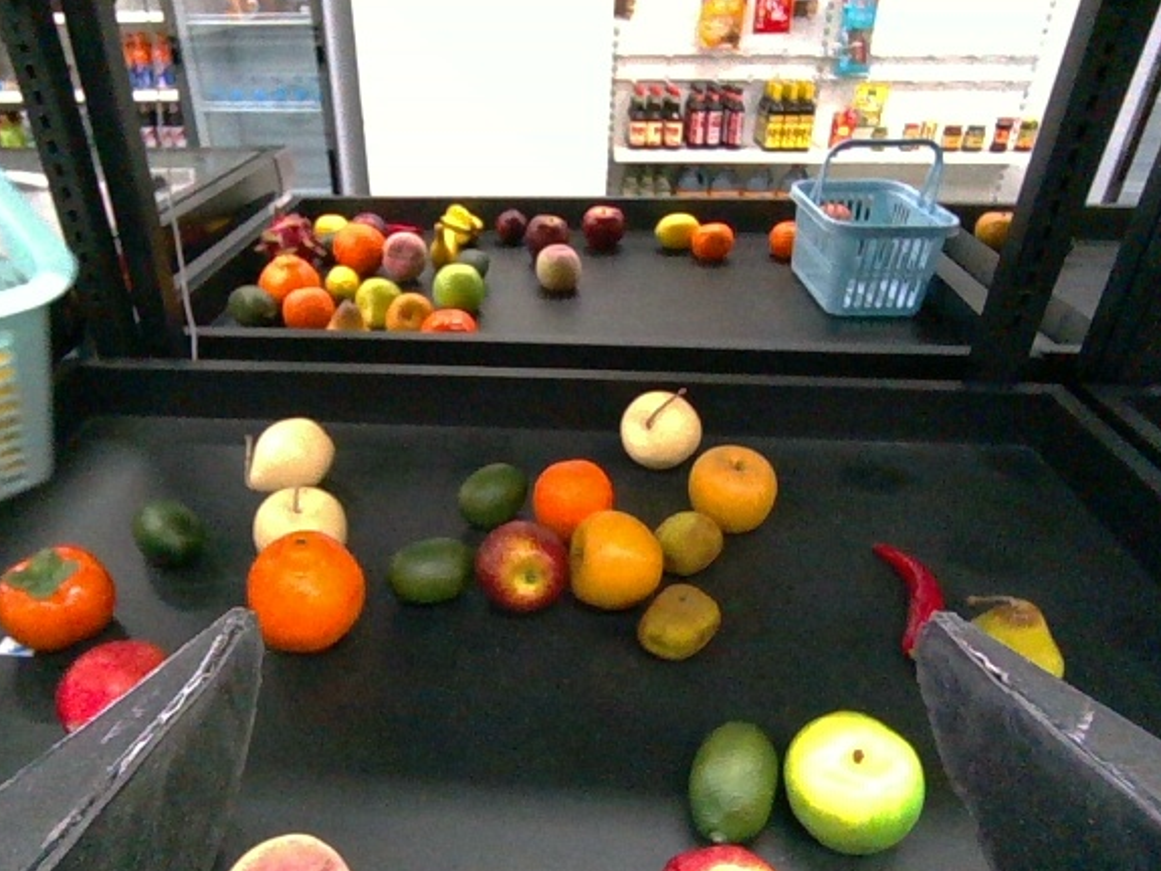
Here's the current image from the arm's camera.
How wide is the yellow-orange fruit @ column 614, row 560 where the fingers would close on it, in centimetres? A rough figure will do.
8 centimeters
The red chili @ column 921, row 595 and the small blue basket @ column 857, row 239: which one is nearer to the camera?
The red chili
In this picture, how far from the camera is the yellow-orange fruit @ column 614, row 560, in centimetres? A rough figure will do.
69 centimeters
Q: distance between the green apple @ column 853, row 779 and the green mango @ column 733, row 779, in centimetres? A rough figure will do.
7 centimeters
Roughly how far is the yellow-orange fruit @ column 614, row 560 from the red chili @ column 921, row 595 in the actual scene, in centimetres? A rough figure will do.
28 centimeters
